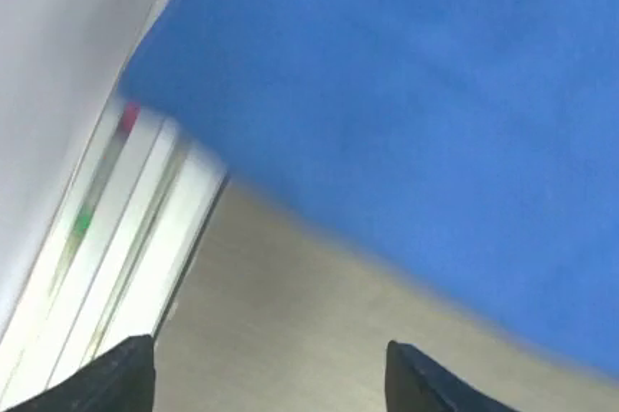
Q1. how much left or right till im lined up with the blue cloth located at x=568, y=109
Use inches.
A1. 5.5 right

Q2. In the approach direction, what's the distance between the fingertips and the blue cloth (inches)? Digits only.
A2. 6.5

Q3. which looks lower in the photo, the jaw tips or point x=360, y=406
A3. point x=360, y=406

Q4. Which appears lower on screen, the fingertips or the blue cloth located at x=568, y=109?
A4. the fingertips

